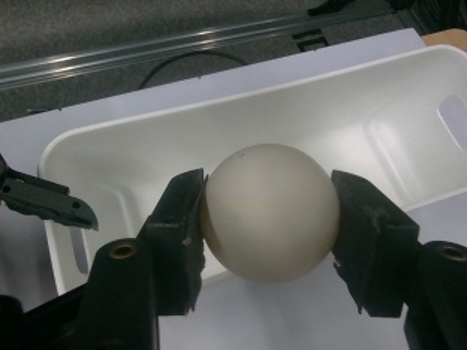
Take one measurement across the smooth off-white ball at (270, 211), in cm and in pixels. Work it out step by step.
True size ~ 3.9 cm
Opposite edges: (270, 144), (270, 281)
Size in pixels = 281 - 144 = 137 px
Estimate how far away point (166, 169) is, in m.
0.248
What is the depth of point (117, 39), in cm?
117.6
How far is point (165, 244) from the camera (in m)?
0.075
